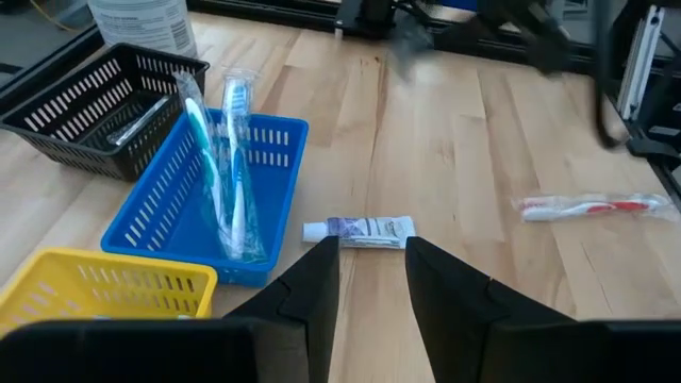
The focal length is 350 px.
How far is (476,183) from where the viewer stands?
36.3 centimetres

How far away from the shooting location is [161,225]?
27.1cm

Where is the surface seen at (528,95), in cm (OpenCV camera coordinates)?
(26.4, -14.2, 48.9)

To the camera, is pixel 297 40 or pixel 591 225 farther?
pixel 297 40

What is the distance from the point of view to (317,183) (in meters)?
0.342

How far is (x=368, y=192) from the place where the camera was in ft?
1.122

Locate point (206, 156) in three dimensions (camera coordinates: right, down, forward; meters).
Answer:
(-0.114, -0.031, 0.287)

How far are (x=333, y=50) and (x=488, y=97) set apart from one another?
0.234m

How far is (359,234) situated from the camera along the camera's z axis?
28.6 cm

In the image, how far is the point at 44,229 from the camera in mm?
282

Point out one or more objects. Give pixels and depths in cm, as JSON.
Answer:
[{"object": "white-and-blue mini tube", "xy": [356, 229], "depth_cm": 28.8}]

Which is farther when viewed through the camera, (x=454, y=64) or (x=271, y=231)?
(x=454, y=64)

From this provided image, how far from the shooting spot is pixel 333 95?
0.442 m

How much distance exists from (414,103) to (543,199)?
0.193m

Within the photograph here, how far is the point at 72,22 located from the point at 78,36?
2.451 meters

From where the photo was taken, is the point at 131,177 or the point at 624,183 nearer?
the point at 131,177

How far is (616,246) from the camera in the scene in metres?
0.326

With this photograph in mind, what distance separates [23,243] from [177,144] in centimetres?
14.3
